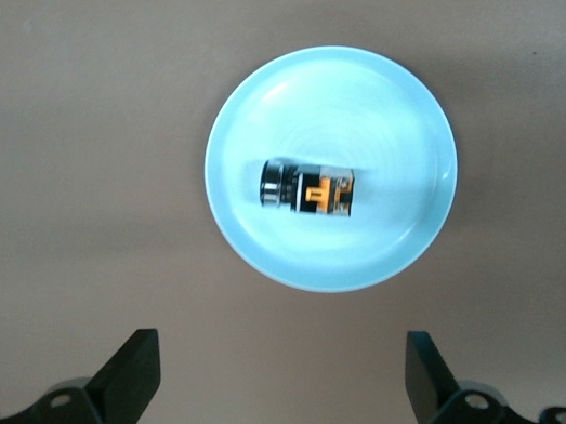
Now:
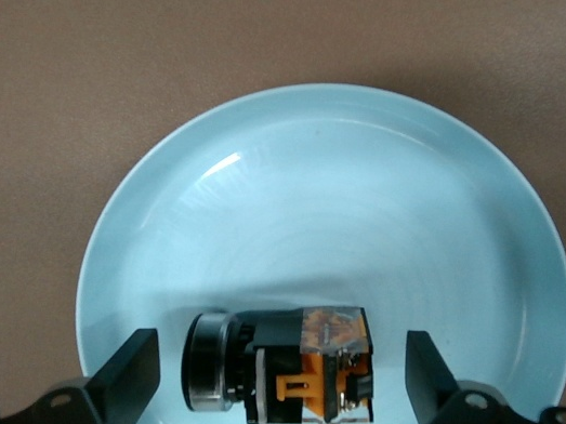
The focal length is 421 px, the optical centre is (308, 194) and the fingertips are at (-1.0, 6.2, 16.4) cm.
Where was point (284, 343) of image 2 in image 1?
[312, 173]
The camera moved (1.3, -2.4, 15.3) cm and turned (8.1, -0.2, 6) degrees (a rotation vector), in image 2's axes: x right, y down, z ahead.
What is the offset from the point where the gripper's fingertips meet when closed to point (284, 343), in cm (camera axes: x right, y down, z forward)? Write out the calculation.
Same point in image 1: (312, 173)
Lens distortion: small
Without the rotation = (312, 173) rotated by (-8.1, 0.2, -6) degrees = (314, 232)
Disparity in y = 232 - 343 = -111 px
Pixels from centre = 232 - 194 = 38 px
Depth = (focal length * move down - pixels from centre * move ahead) / disparity = (421 * (-2.4) - 38 * 15.3) / (-111) = (-1010.4 - 581.4) / (-111) = -1591.8 / (-111) = 14.3 cm
Right of the camera = (x - centre x) * depth / focal length = (284 - 308) * 14.3 / 421 = -0.8 cm
Down from the camera = (y - centre y) * depth / focal length = (343 - 194) * 14.3 / 421 = 5.1 cm
From the fingertips = (right, down, depth) - fingertips = (-0.8, 5.1, 14.3) - (-1.0, 6.2, 16.4) = (0.2, -1.1, -2.1) cm
Between the fingers? maybe
